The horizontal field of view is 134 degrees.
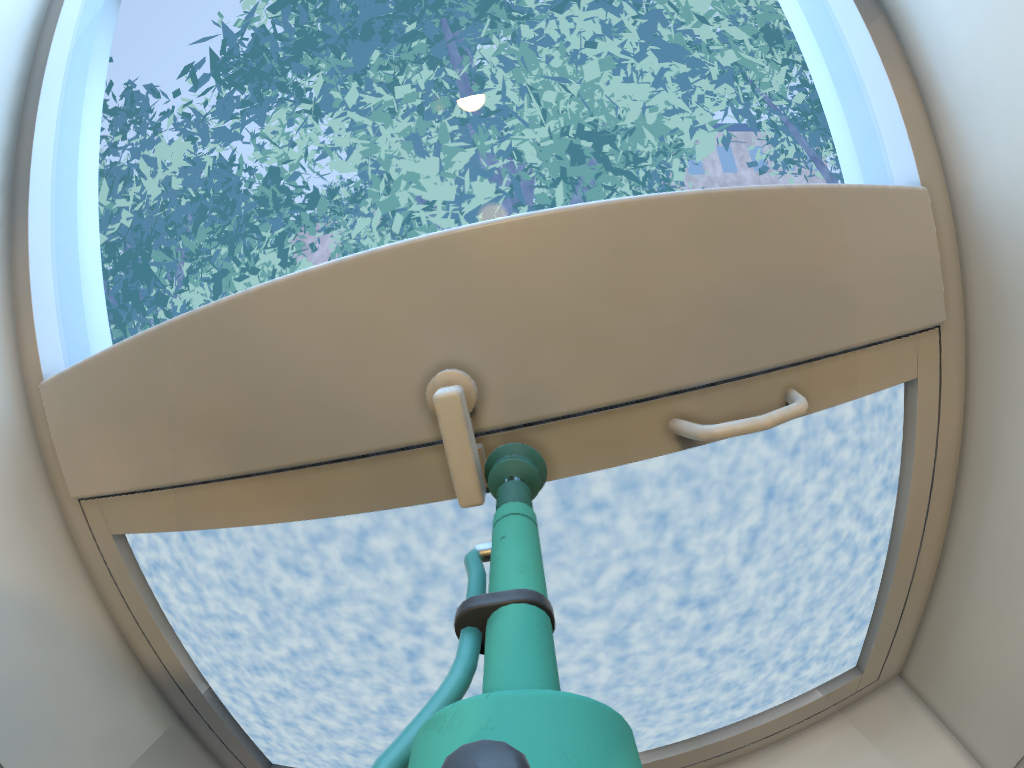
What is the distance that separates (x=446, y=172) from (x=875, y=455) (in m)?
4.028

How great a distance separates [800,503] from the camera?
0.270 metres

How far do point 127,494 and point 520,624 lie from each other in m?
0.348

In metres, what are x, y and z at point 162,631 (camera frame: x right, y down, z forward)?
(-0.332, 0.235, 0.275)

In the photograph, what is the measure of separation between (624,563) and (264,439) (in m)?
0.245

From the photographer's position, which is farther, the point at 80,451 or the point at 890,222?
the point at 80,451

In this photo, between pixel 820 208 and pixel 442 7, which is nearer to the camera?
pixel 820 208

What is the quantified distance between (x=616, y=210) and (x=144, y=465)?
35.5 centimetres

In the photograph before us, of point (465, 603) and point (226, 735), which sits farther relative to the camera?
point (226, 735)

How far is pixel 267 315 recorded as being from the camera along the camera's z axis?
0.724 ft

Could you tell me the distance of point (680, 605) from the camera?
28.2cm

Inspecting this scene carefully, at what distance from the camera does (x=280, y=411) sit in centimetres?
23.0

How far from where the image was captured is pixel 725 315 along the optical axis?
0.732 ft

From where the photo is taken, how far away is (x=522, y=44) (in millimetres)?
3604

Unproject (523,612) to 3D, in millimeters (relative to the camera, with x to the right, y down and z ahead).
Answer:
(3, 58, 102)

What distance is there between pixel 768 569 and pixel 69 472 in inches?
23.25

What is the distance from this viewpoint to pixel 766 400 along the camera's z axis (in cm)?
24.0

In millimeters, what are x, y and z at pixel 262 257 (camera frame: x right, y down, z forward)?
(-3754, -1903, 5688)

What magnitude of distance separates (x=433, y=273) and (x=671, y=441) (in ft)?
0.535

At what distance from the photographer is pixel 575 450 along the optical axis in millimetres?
243

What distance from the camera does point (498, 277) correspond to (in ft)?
0.719

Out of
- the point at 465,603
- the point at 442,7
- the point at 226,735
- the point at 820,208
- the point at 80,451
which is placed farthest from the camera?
the point at 442,7

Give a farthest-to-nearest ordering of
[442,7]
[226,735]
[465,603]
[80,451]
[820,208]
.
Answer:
[442,7] > [226,735] > [80,451] > [820,208] > [465,603]
